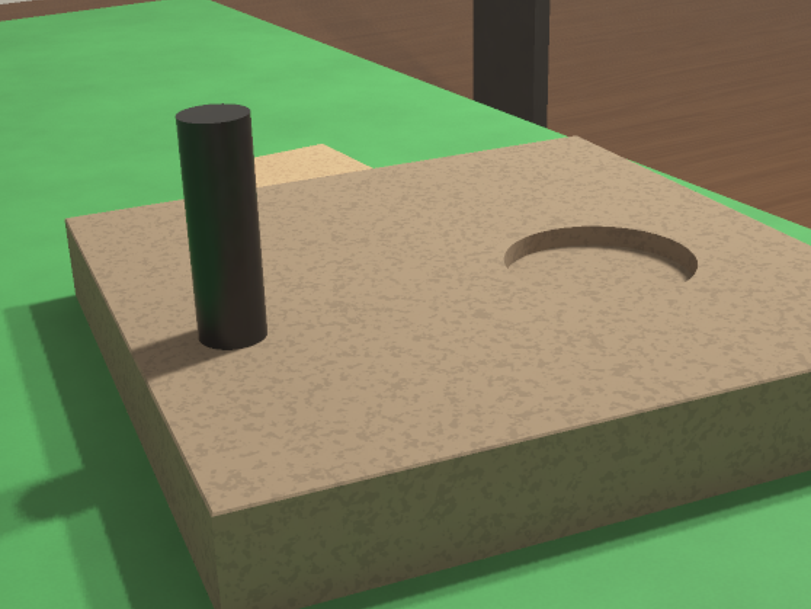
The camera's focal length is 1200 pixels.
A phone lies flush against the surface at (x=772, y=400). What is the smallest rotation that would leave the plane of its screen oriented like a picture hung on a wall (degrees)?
0

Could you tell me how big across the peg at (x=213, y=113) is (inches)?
0.7

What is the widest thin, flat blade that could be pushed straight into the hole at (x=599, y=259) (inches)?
2.1

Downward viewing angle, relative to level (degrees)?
24

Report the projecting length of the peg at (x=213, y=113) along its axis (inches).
2.2

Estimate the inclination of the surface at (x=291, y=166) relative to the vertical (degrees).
90

